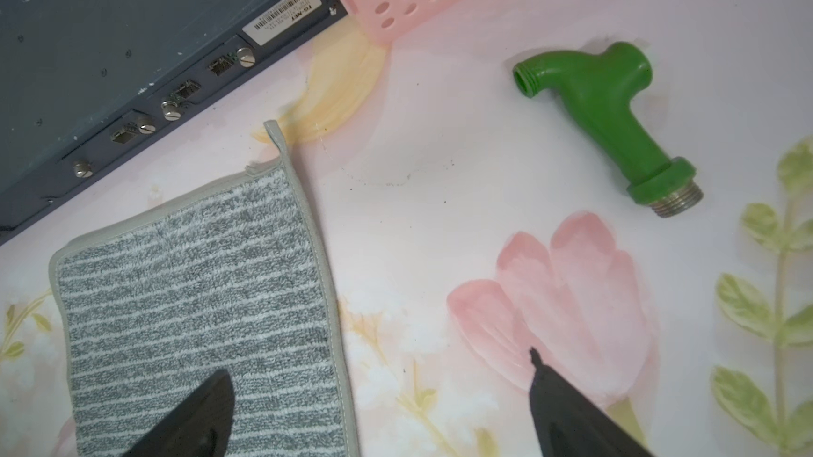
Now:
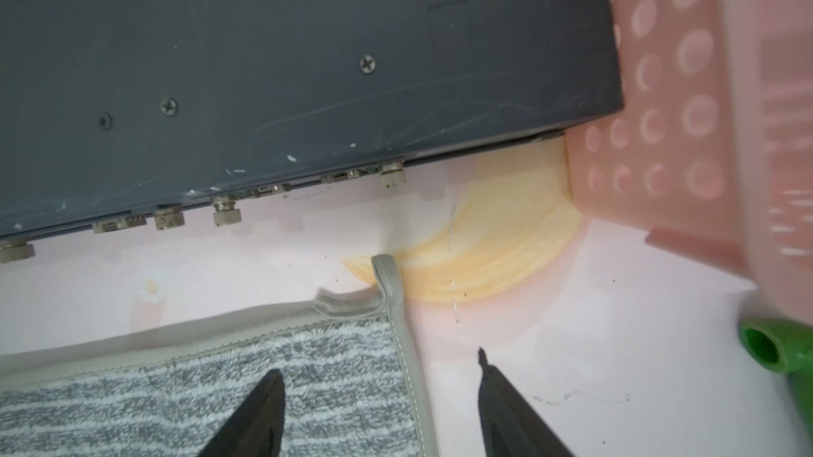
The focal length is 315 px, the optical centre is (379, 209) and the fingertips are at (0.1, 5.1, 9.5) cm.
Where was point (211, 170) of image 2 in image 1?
[147, 75]
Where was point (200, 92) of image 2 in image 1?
[139, 41]
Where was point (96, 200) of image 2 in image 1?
[103, 111]
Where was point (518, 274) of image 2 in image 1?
[355, 103]
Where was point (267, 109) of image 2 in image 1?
[167, 35]
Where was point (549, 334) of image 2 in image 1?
[384, 136]
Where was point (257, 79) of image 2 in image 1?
[161, 23]
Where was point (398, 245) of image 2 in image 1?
[280, 113]
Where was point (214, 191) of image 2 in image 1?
[153, 87]
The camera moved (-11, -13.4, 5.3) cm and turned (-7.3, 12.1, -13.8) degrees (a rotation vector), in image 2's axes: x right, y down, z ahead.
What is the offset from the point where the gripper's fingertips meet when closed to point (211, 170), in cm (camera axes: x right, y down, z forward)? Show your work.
Match in image 1: (147, 75)
Lens distortion: small
Corrected for the turn = (147, 75) rotated by (7.3, -12.1, 13.8) degrees = (55, -90)
Parallax in y = -90 - 170 = -260 px
Pixels from centre = -90 - 209 = -299 px
Depth = (focal length * move down - pixels from centre * move ahead) / parallax = (315 * (-13.4) - (-299) * 5.3) / (-260) = (-4221 - (-1584.7)) / (-260) = -2636.3 / (-260) = 10.1 cm
Right of the camera = (x - centre x) * depth / focal length = (211 - 379) * 10.1 / 315 = -5.4 cm
Down from the camera = (y - centre y) * depth / focal length = (170 - 209) * 10.1 / 315 = -1.3 cm
Offset = (right, down, depth) - fingertips = (-5.4, -1.3, 10.1) - (0.1, 5.1, 9.5) = (-5.5, -6.4, 0.6) cm
Would closing now pinch that exact spot? no
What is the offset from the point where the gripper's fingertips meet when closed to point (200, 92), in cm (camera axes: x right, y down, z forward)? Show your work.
Match in image 1: (139, 41)
Lens distortion: small
Corrected for the turn = (139, 41) rotated by (7.3, -12.1, 13.8) degrees = (49, -142)
Parallax in y = -142 - 92 = -234 px
Pixels from centre = -142 - 209 = -351 px
Depth = (focal length * move down - pixels from centre * move ahead) / parallax = (315 * (-13.4) - (-351) * 5.3) / (-234) = (-4221 - (-1860.3)) / (-234) = -2360.7 / (-234) = 10.1 cm
Right of the camera ≈ -5.7 cm
Down from the camera ≈ -3.5 cm
Offset = (right, down, depth) - fingertips = (-5.7, -3.5, 10.1) - (0.1, 5.1, 9.5) = (-5.8, -8.6, 0.6) cm
Would closing now pinch that exact spot? no
